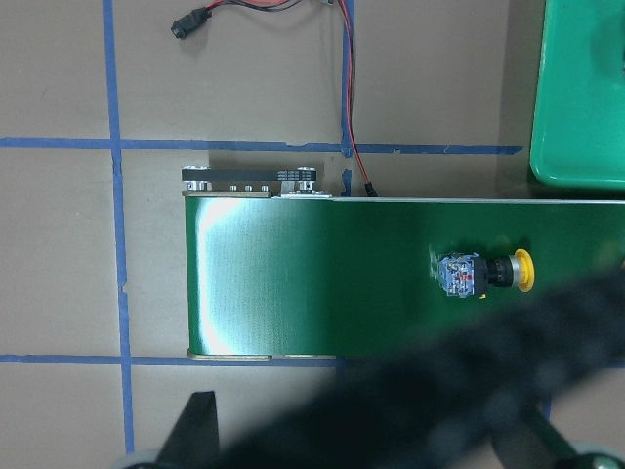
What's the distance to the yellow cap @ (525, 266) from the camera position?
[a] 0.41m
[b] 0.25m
a
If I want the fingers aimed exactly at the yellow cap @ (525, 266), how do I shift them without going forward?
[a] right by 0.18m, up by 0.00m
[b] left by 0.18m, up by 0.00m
a
